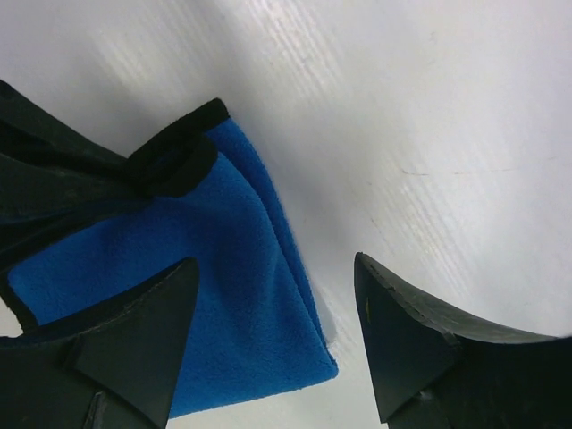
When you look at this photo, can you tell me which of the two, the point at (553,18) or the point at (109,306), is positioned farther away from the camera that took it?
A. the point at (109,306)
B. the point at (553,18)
B.
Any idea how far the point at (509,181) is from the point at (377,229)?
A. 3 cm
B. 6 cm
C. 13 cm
B.
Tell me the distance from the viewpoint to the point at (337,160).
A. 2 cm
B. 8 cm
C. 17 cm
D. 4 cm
C.
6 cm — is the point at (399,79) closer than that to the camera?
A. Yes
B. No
B.
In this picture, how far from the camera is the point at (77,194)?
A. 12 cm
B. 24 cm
A.
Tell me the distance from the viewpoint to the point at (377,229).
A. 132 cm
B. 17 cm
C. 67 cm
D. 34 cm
B.
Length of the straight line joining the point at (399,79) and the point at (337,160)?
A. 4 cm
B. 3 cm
A.
